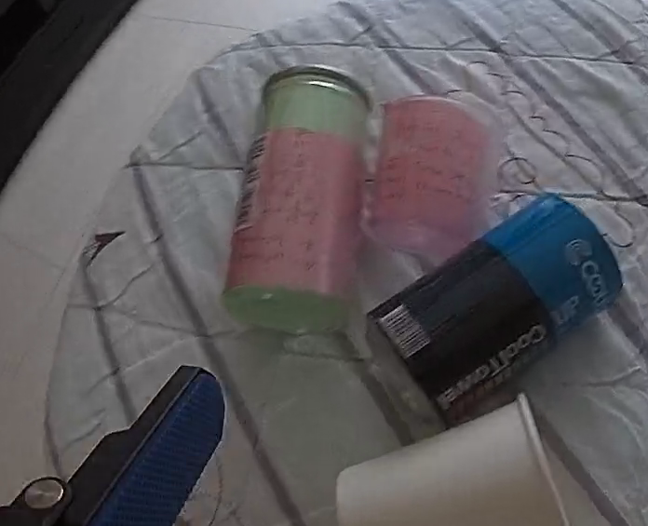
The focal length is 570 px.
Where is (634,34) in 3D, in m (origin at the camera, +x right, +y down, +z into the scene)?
(0.216, -0.162, 0.340)

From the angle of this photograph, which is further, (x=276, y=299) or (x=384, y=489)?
(x=276, y=299)

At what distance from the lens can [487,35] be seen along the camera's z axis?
14.58 inches

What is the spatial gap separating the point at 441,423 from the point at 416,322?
1.82 inches

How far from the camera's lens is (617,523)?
0.232 m

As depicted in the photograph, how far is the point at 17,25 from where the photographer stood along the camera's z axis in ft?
4.637

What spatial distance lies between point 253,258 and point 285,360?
7.0 cm

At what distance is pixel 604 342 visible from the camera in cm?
27.1

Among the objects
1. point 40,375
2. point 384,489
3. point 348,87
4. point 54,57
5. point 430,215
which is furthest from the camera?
point 54,57

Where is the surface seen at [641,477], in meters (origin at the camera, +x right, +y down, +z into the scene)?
(0.149, 0.111, 0.237)

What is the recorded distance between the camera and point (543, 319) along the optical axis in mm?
236

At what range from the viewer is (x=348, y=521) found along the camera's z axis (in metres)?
0.222

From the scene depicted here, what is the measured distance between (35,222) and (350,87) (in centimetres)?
134.8

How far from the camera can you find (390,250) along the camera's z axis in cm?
32.3

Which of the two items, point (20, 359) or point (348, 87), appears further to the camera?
point (20, 359)

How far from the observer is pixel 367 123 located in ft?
1.040

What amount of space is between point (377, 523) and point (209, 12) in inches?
64.72

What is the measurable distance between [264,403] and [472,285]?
13.3 cm

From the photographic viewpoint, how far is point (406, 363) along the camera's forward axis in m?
0.235

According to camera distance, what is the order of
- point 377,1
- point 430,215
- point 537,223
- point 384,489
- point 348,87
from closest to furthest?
point 384,489 < point 537,223 < point 430,215 < point 348,87 < point 377,1

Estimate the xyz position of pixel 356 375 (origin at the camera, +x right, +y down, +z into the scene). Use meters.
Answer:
(0.016, 0.059, 0.300)

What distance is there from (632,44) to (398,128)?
19.9cm
